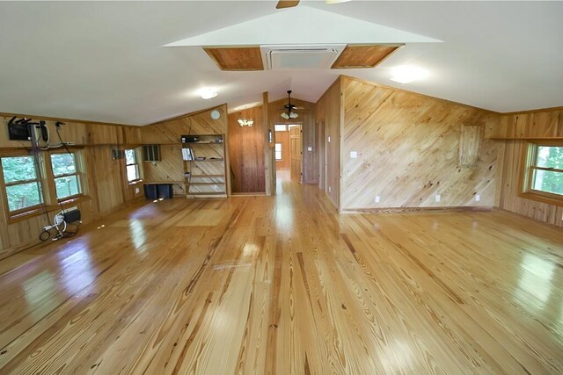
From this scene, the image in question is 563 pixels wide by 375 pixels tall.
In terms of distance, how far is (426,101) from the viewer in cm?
517

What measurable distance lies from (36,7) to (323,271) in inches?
125

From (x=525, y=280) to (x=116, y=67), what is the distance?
491cm

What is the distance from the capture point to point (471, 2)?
206 centimetres

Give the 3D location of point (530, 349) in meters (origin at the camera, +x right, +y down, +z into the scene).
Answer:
(1.71, 1.12, 1.82)

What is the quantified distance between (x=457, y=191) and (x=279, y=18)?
4.84 metres

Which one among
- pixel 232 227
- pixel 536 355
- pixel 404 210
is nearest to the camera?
pixel 536 355

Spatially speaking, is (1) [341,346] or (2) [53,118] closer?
(1) [341,346]

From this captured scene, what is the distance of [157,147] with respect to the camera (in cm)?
712

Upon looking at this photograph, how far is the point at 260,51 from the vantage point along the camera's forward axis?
3.21 meters

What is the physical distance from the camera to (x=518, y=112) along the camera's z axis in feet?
15.6

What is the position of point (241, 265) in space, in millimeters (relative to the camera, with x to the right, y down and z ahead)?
(-469, 918, 3111)

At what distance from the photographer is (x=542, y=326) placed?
2.05 meters

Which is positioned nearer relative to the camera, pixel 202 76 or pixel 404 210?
pixel 202 76

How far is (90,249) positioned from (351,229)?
3.86 m

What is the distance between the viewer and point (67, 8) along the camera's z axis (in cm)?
183

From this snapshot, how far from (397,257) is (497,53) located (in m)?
2.48

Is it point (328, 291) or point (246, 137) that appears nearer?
point (328, 291)

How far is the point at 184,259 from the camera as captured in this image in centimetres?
330

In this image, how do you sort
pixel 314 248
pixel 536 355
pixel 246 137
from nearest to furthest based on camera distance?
pixel 536 355
pixel 314 248
pixel 246 137

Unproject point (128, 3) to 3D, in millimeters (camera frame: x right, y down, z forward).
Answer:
(-1121, -1350, 1948)

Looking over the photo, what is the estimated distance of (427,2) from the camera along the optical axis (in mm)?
2186

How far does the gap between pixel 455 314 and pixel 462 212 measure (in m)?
3.79
